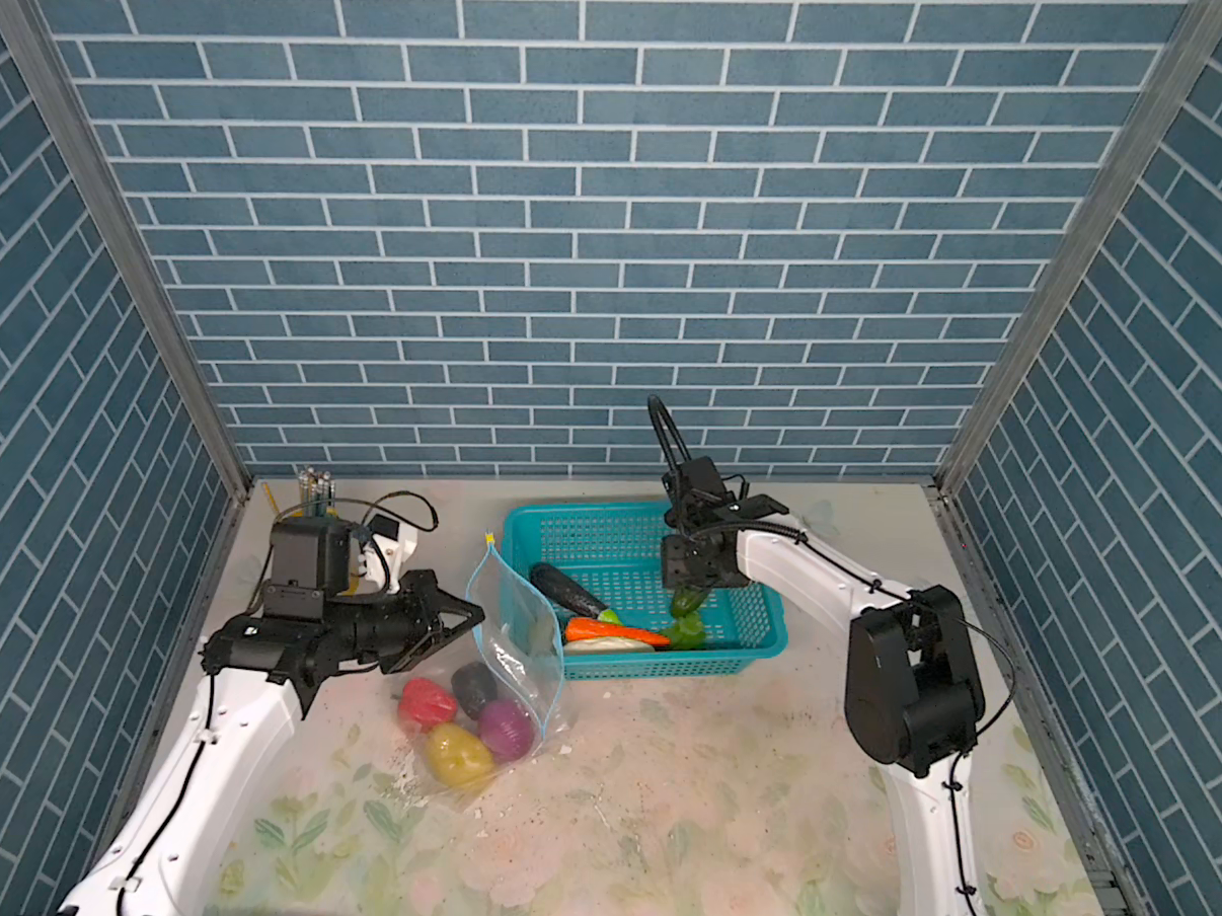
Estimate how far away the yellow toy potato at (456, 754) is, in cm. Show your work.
Actual size ≈ 8.7 cm
Endpoints: (430, 728), (483, 780)
Size in pixels = √((483 − 430)² + (780 − 728)²) = 74 px
Focal length ≈ 750 px
Depth = focal length × actual size ÷ size in pixels = 750 × 8.7 ÷ 74 = 88.2 cm
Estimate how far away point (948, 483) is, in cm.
125.7
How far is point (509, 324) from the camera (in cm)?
104.3
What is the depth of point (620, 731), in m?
0.957
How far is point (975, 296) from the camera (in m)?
1.017
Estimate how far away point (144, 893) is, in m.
0.413
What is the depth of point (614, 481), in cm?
124.4
